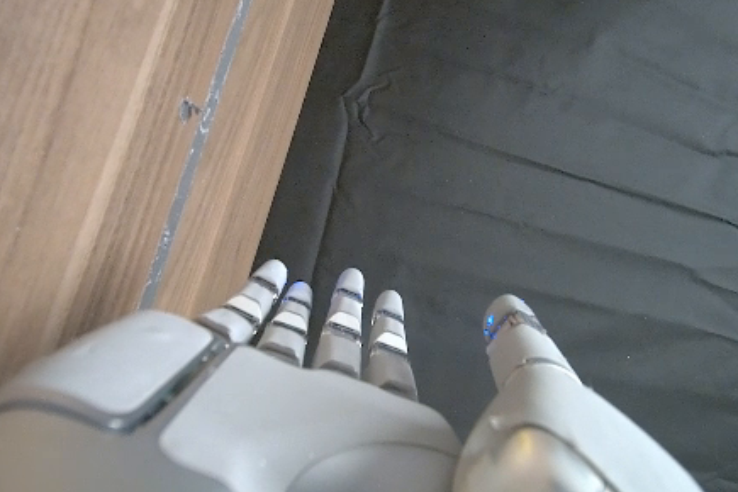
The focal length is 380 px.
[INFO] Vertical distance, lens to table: 128 mm
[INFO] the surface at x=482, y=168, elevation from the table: 273 mm
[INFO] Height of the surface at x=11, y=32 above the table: 0 mm
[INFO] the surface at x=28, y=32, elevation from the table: 0 mm
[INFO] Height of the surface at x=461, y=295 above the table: 293 mm
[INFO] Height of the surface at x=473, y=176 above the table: 264 mm
